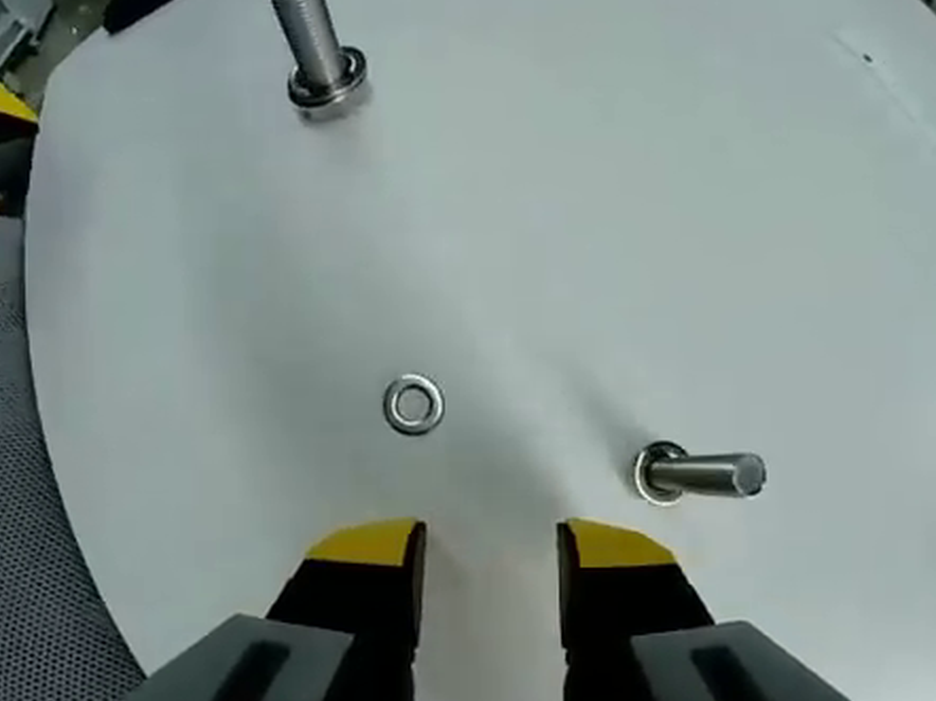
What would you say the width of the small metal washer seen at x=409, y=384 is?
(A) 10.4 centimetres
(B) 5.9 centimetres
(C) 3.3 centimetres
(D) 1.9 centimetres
D
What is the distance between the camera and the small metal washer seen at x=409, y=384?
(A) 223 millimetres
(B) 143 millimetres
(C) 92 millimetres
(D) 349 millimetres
B
